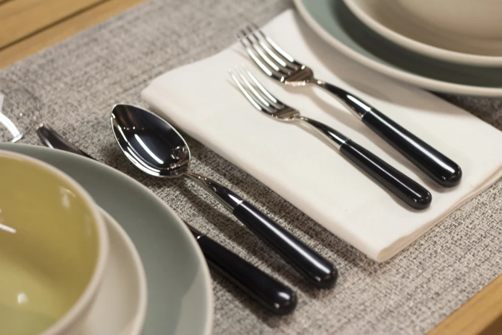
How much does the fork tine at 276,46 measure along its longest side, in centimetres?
About 5.1 centimetres.

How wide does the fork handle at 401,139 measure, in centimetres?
About 1.4 centimetres.

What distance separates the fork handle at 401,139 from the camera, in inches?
About 20.6 inches.

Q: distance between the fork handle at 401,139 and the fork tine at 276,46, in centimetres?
About 14.4 centimetres.

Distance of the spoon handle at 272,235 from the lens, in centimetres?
About 46.7 centimetres.

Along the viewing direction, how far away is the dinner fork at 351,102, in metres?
About 0.559 metres.

